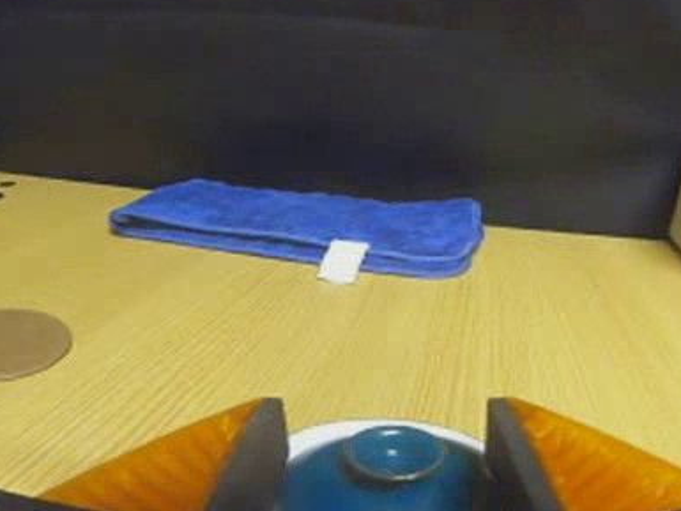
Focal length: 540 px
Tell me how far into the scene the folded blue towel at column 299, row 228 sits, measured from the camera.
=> Approximately 18.9 inches.
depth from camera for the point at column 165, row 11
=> Approximately 19.2 inches.
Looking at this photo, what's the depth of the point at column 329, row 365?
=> Approximately 11.4 inches.
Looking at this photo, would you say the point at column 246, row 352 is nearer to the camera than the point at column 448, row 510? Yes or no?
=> No.
